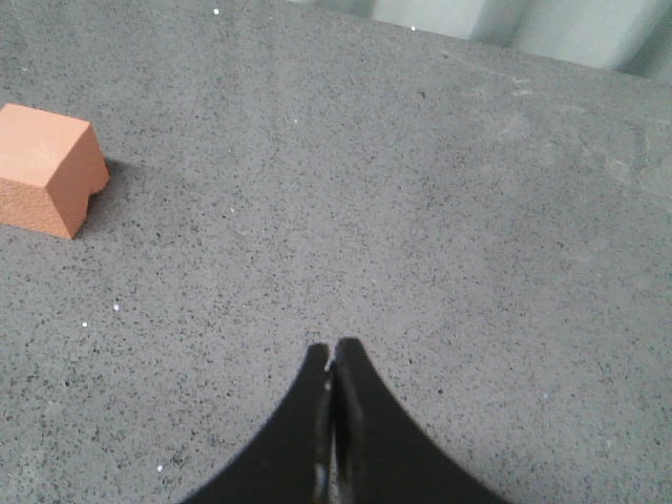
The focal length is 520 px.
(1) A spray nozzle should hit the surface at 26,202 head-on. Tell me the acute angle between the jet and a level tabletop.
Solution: 2°
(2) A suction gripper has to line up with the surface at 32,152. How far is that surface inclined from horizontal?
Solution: 1°
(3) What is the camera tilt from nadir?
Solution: 35°
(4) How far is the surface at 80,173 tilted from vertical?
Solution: 1°
